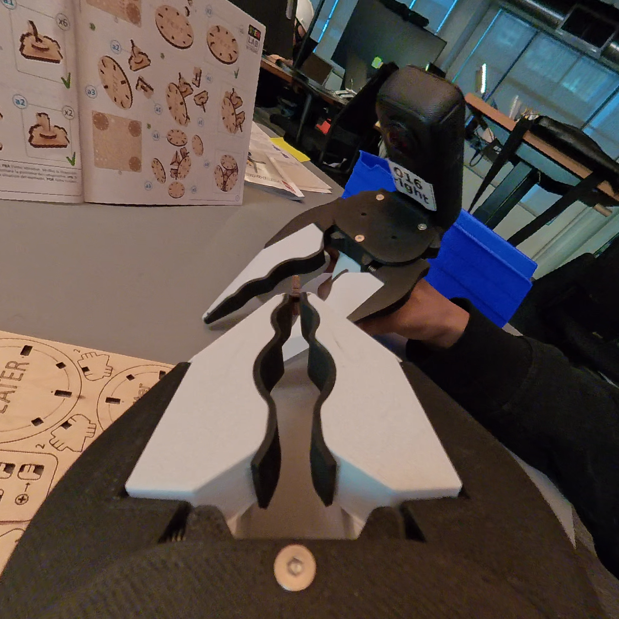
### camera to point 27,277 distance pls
7.6 inches

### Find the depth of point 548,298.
90.2 inches

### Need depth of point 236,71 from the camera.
13.7 inches

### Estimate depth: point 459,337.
11.3 inches

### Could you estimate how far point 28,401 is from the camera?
5.7 inches

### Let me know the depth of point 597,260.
79.6 inches

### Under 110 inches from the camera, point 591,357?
Yes

